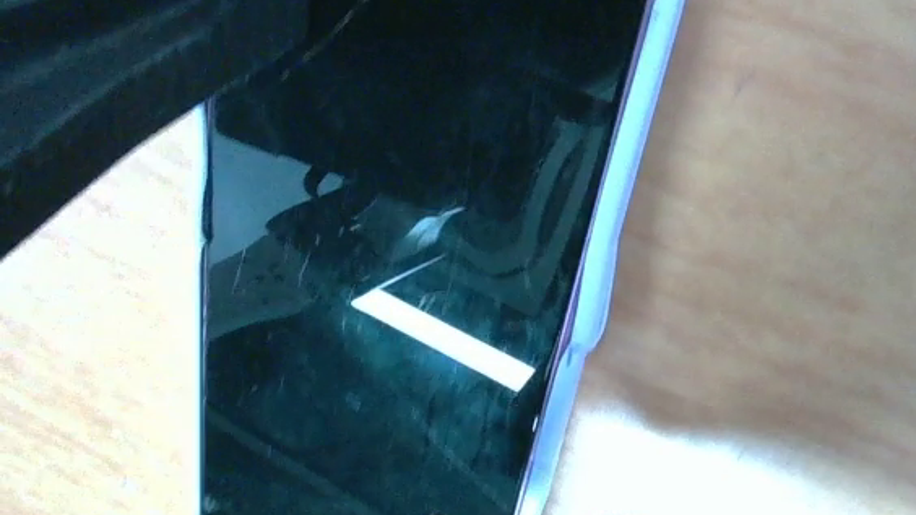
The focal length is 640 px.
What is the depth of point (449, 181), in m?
0.10
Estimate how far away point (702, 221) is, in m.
0.10
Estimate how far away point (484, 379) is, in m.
0.11
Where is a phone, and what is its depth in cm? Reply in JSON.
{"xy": [419, 181], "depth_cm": 10.4}
